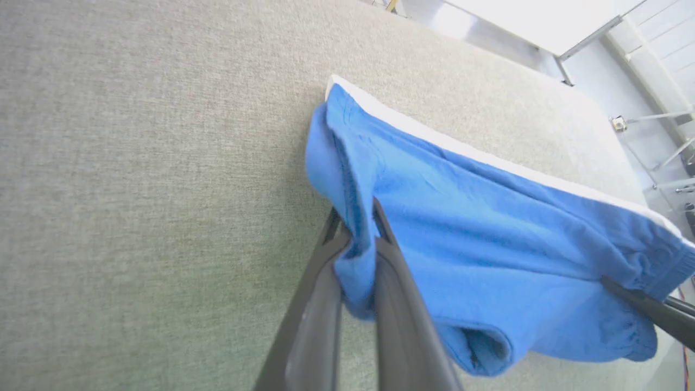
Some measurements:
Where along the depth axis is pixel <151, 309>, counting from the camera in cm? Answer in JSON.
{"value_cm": 11.1}
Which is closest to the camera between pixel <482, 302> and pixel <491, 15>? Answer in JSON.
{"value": "pixel <482, 302>"}
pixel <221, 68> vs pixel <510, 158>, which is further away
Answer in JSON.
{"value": "pixel <510, 158>"}
